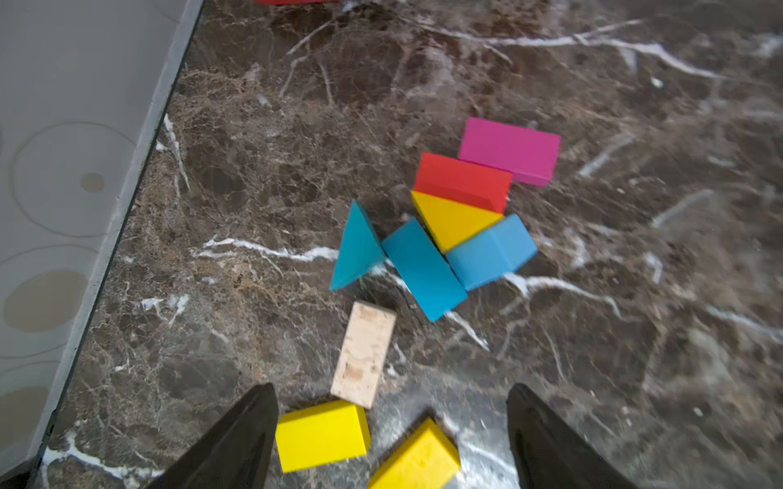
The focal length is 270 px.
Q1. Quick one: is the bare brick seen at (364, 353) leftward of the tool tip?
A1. Yes

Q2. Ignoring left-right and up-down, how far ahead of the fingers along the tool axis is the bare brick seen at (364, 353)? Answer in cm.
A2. 6.9 cm or so.

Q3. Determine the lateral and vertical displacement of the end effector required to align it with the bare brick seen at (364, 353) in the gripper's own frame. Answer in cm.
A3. It's 1.6 cm to the left and 5.5 cm down.

